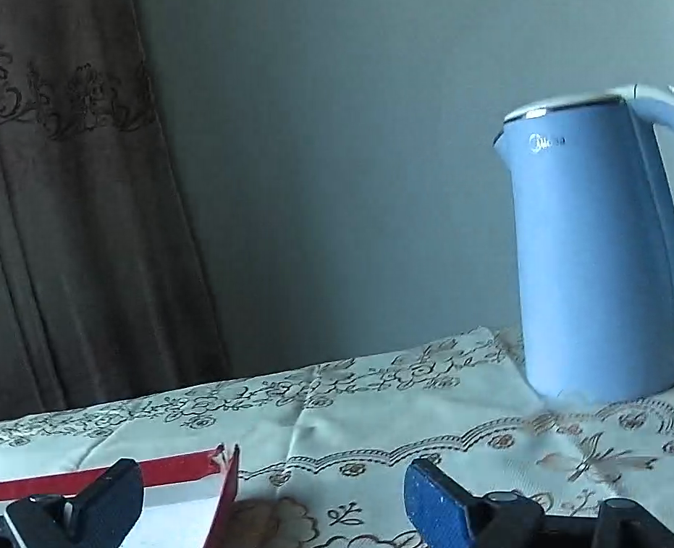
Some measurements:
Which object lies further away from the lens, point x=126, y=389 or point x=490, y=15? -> point x=126, y=389
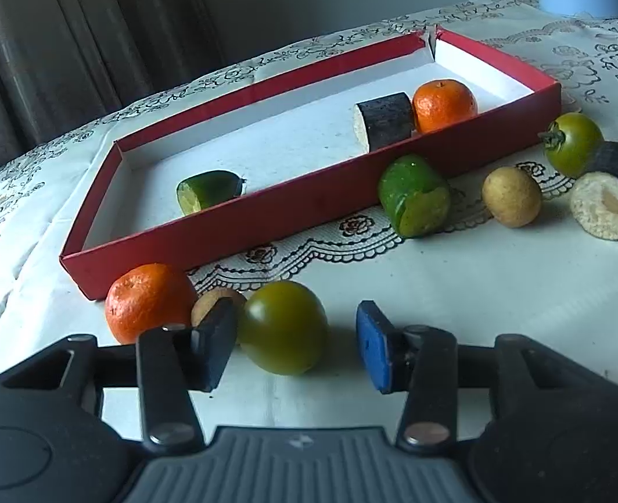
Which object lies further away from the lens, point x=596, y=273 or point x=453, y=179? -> point x=453, y=179
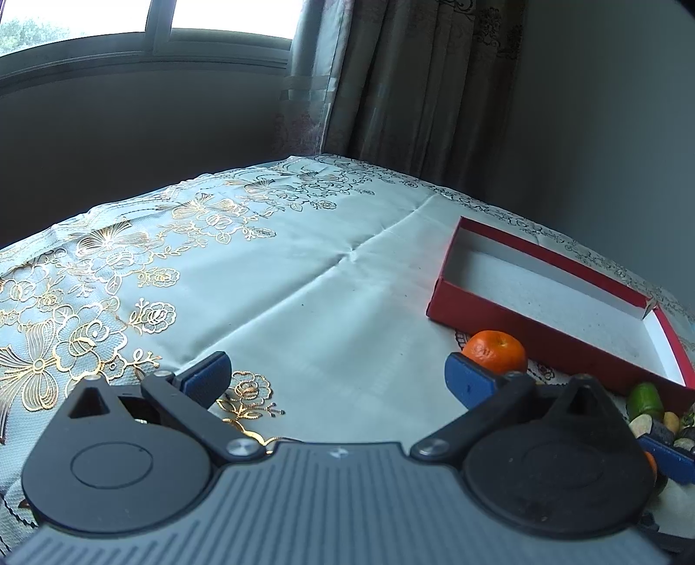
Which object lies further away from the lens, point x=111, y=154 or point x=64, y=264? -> point x=111, y=154
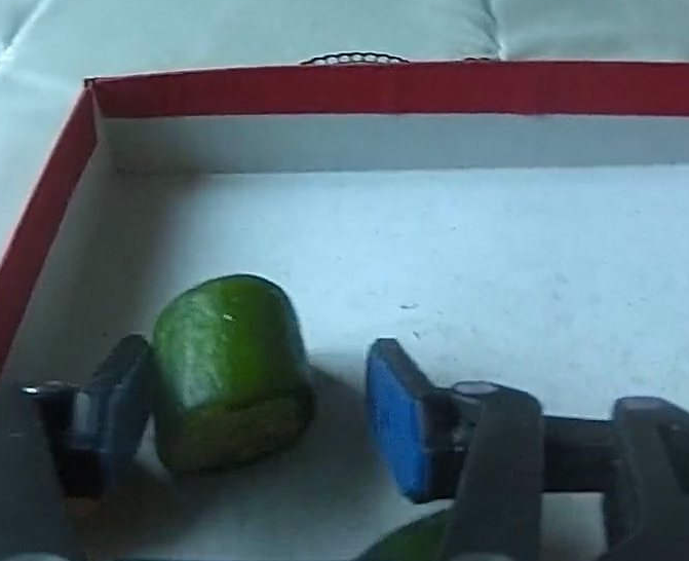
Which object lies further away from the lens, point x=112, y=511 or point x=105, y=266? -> point x=105, y=266
